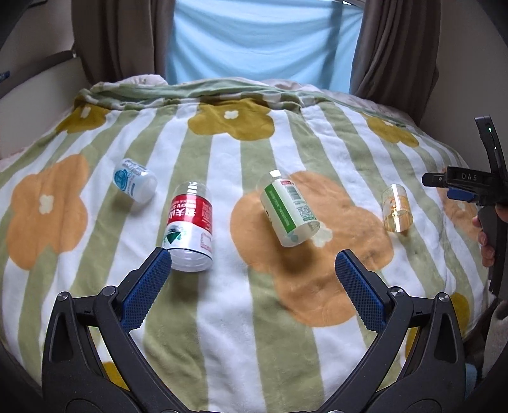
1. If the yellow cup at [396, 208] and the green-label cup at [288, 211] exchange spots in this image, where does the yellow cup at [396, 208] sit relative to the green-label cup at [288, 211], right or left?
Left.
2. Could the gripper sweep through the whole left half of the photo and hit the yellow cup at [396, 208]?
No.
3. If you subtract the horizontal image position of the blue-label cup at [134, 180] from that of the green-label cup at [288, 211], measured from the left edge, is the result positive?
Yes.
